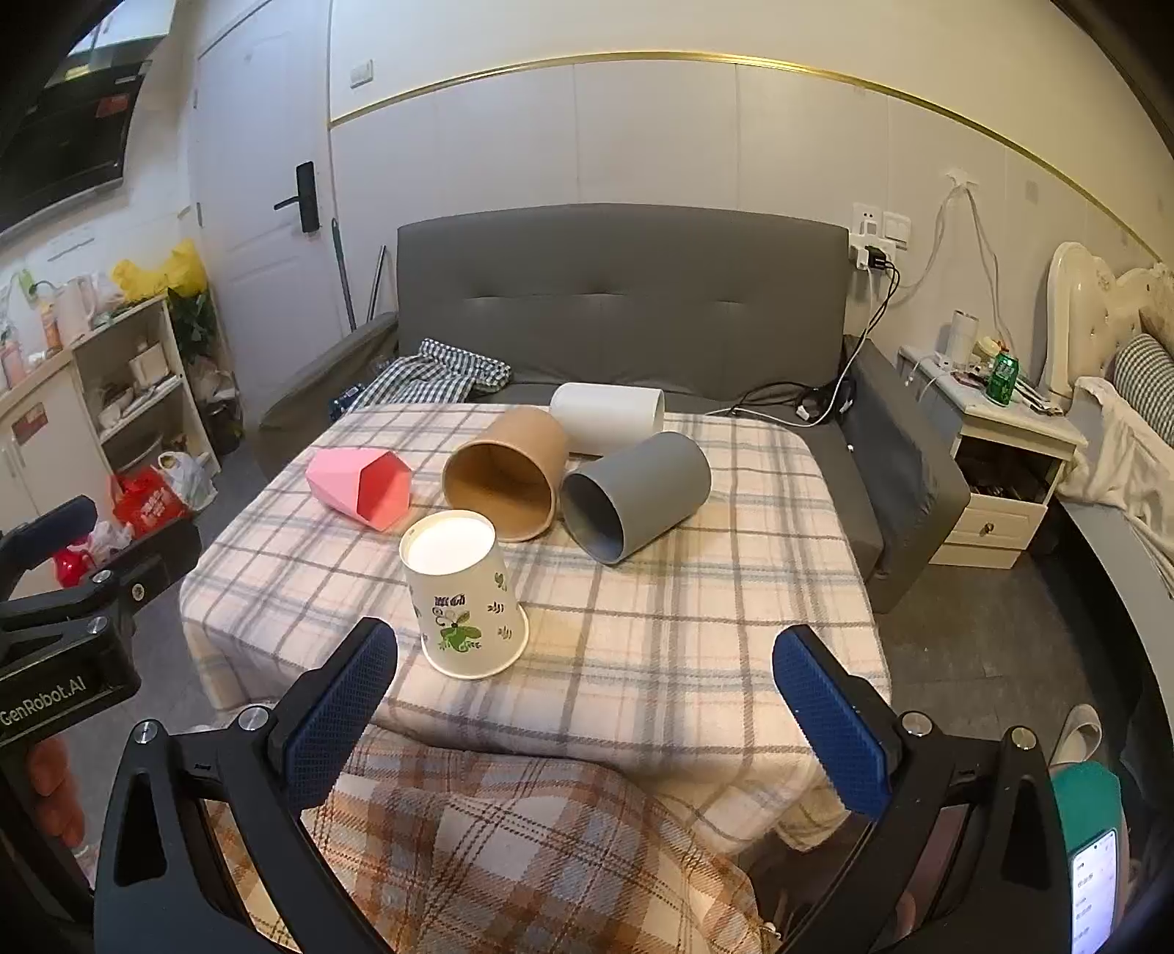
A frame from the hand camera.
For a 4 centimetres opening, is the grey cup at pixel (637, 492) narrow enough? Yes or no?

No

What's the physical length of the grey cup at pixel (637, 492), in cm? Roughly is fine. Say it as you would aloud.

Twelve centimetres

Between the plaid blanket at pixel (642, 674) and the paper cup at pixel (507, 475), which is at greater depth?

The paper cup

